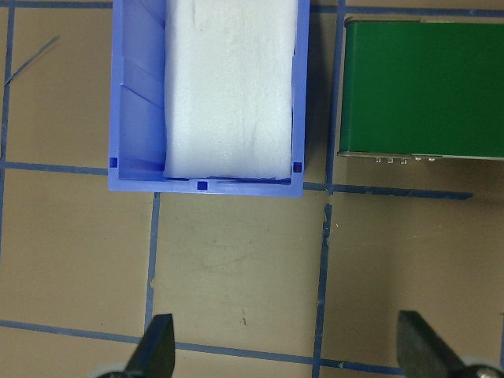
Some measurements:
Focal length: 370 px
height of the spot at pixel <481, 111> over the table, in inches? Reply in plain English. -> The spot at pixel <481, 111> is 3 in above the table.
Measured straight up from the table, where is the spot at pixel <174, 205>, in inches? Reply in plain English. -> Measured up from the table, the spot at pixel <174, 205> is at 0 in.
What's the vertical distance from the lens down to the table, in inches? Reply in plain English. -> The camera is 20 in above the table.
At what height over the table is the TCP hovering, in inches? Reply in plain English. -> To bring its tips level with the table, the hand must descend 13 in.
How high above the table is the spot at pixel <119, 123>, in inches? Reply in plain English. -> Relative to the table, the height of the spot at pixel <119, 123> is 5 in.
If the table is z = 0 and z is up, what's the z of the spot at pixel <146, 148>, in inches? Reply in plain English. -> The spot at pixel <146, 148> is 3 in above the table.
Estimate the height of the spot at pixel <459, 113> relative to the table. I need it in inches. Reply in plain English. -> The spot at pixel <459, 113> is 3 in above the table.
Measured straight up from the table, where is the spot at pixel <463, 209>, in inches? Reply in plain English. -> Relative to the table, the height of the spot at pixel <463, 209> is 0 in.
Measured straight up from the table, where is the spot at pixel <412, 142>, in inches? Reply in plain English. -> Relative to the table, the height of the spot at pixel <412, 142> is 3 in.
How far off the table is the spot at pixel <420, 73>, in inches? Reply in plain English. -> Measured up from the table, the spot at pixel <420, 73> is at 3 in.
